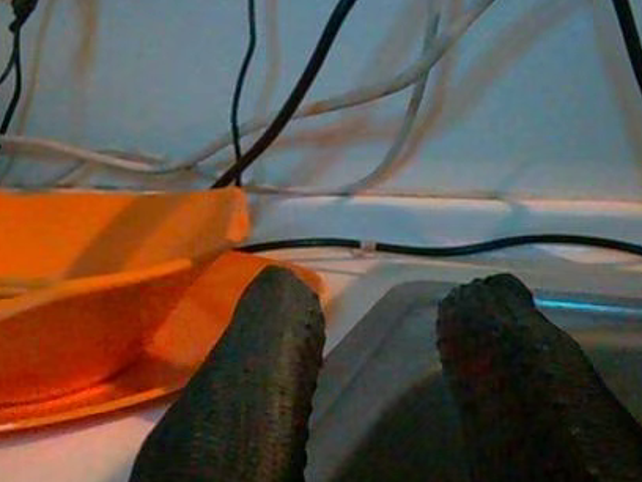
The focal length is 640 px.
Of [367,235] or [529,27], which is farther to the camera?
[367,235]

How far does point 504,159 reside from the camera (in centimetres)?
37.8

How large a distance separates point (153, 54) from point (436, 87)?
0.670 feet

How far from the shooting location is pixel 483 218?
1.255 ft

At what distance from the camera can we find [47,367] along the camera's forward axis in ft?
0.700

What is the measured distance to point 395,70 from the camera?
388mm

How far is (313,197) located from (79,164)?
0.668ft

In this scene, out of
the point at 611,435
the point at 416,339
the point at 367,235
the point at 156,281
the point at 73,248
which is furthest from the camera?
the point at 367,235

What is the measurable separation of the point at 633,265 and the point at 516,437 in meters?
0.308

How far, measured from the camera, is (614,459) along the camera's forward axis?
6.1 cm

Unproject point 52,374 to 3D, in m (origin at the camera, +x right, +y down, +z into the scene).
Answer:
(-0.093, 0.046, 0.218)

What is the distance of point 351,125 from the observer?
412 mm

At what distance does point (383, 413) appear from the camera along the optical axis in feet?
0.784

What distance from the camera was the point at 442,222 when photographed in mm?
392

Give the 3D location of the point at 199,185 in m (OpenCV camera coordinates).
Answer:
(-0.087, -0.040, 0.452)

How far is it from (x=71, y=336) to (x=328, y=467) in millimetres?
92

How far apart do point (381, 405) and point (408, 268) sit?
0.143 metres

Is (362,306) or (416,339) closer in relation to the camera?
(416,339)

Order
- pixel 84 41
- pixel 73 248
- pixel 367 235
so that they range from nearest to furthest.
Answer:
pixel 73 248 < pixel 367 235 < pixel 84 41

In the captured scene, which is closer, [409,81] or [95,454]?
[95,454]

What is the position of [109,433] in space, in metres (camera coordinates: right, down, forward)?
(-0.076, 0.069, 0.227)

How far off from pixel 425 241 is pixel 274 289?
0.308 meters

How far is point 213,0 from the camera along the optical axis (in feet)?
1.369
